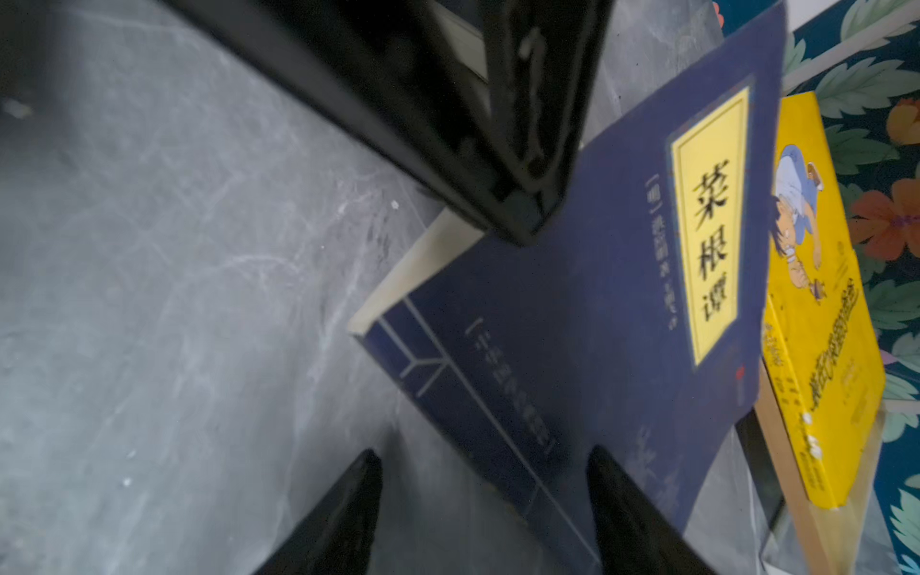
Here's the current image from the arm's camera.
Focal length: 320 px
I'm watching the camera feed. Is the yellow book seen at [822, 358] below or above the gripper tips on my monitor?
Above

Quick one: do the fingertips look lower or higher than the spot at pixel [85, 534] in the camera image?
Higher

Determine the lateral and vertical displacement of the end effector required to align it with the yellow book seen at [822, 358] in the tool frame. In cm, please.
Right: 20.5cm, down: 3.9cm

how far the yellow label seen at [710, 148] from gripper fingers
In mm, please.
About 120mm

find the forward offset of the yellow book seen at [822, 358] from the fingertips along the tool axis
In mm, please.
About 87mm

